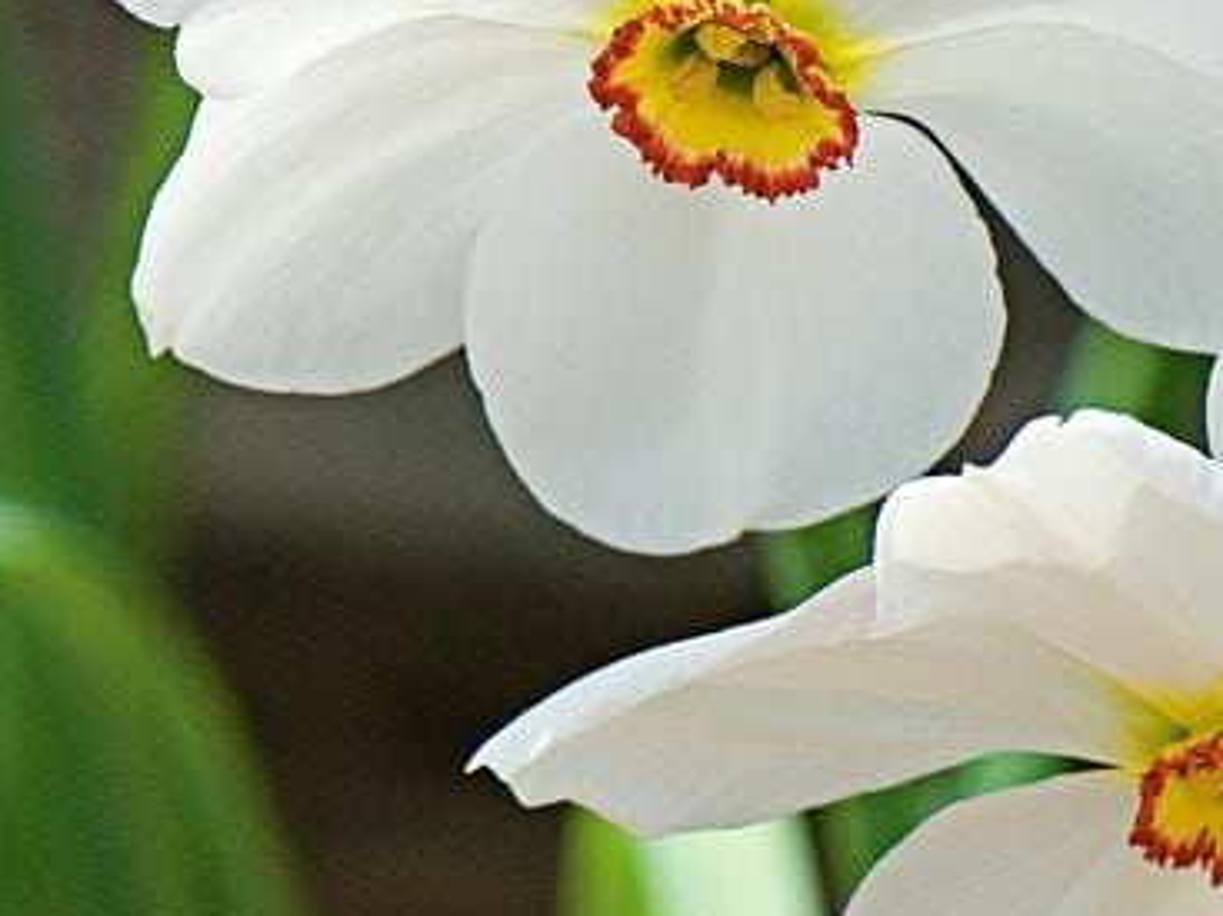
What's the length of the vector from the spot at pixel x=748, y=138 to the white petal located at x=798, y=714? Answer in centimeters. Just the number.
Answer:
2.3
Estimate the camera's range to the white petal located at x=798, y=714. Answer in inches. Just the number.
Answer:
9.4
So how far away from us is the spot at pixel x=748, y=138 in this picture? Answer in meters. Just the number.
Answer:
0.244
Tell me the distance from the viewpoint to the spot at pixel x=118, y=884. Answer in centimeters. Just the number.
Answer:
42.4
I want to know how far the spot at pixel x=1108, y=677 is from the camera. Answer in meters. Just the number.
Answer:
0.245
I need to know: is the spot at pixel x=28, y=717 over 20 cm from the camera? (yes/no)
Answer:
Yes.
